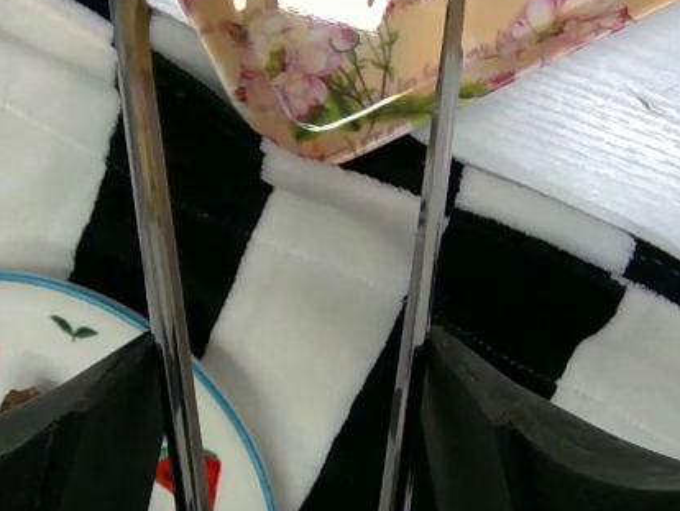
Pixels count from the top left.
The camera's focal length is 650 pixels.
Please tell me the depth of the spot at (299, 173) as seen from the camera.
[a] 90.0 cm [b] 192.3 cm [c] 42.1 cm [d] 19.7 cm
[d] 19.7 cm
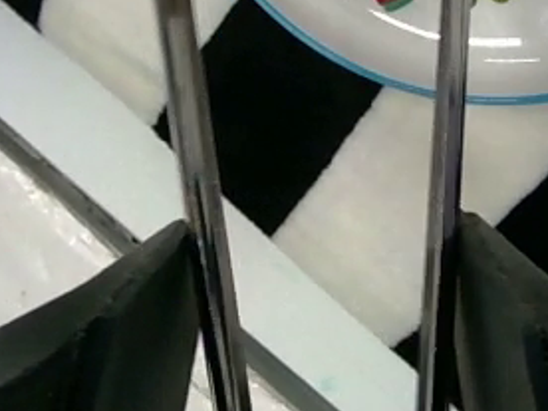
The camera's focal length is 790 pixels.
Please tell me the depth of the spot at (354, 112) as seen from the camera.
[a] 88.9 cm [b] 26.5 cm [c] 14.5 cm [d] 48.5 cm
[b] 26.5 cm
